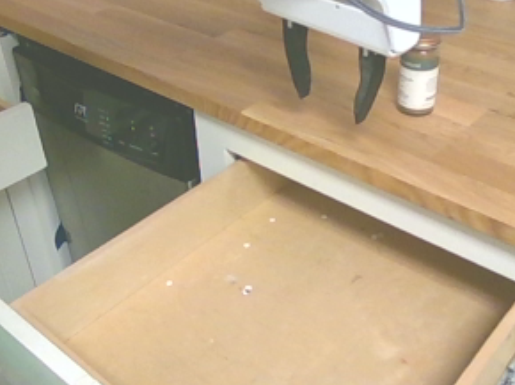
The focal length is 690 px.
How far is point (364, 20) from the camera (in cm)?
67.0
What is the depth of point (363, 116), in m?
0.744
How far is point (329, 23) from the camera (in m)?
0.707
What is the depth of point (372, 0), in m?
0.657
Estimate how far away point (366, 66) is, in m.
0.705
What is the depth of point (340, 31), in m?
0.701
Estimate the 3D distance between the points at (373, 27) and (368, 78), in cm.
6.3
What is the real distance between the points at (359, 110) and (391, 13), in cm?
13.5
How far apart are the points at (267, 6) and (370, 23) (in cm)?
14.6
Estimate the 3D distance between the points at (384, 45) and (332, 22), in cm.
6.6
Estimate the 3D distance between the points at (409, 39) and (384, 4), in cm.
4.5
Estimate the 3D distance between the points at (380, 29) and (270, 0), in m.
0.152
